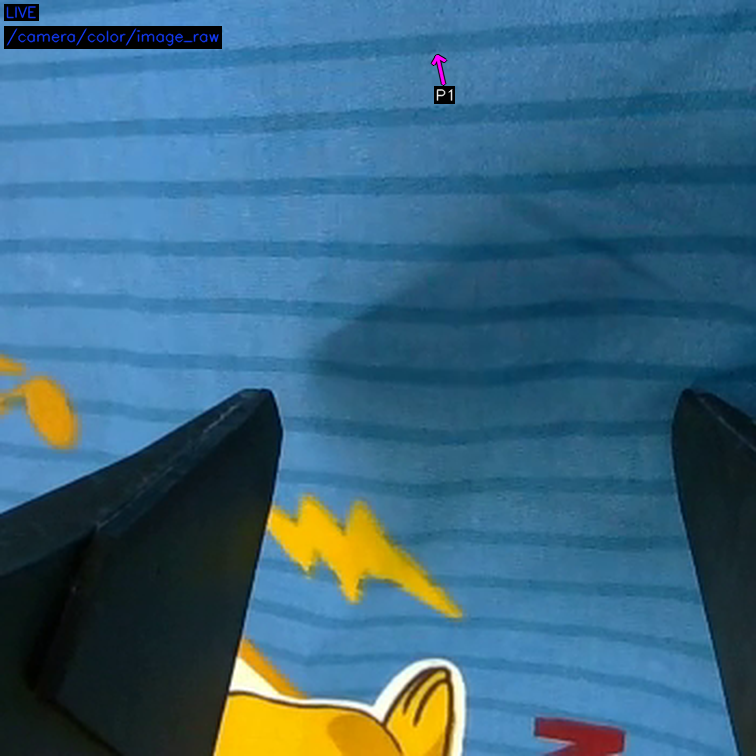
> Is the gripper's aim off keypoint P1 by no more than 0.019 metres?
no
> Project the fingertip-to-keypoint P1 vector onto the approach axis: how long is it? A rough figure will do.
0.04 metres or so.
